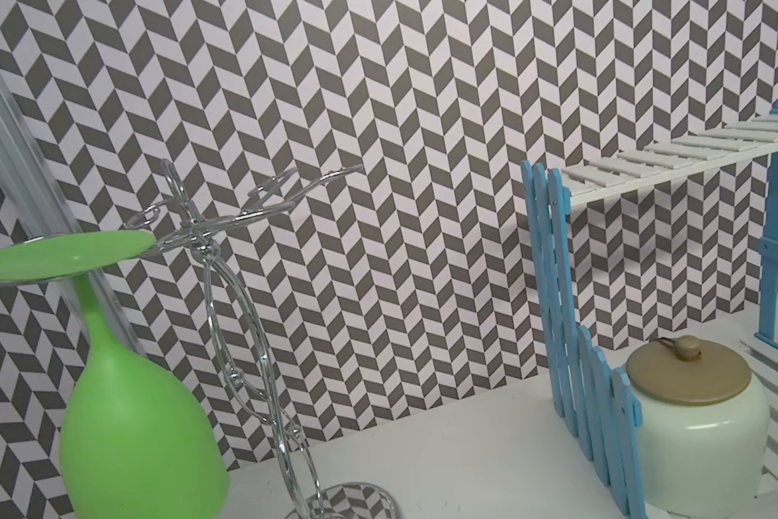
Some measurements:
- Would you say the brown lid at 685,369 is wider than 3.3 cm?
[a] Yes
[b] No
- [a]
